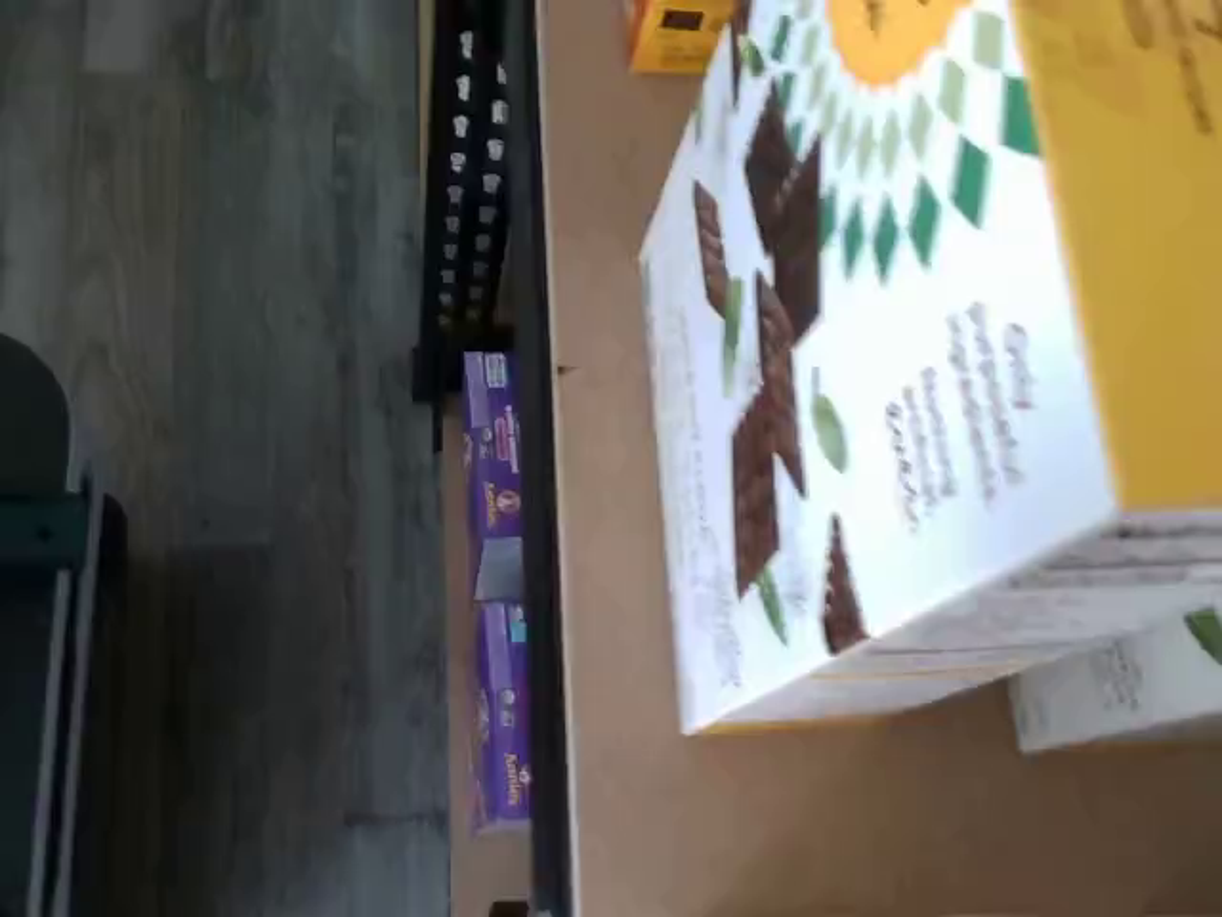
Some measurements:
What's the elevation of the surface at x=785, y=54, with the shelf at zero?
13.1 cm

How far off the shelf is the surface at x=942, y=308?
17.1 cm

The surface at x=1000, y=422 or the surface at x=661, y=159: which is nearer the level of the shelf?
The surface at x=661, y=159

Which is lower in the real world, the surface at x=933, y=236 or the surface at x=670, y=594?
The surface at x=670, y=594

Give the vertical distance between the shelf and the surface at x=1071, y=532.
18.5 cm

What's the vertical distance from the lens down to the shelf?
29.6 cm

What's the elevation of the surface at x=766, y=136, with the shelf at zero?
11.8 cm

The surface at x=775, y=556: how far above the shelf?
9.4 cm

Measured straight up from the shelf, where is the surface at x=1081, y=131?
19.7 cm

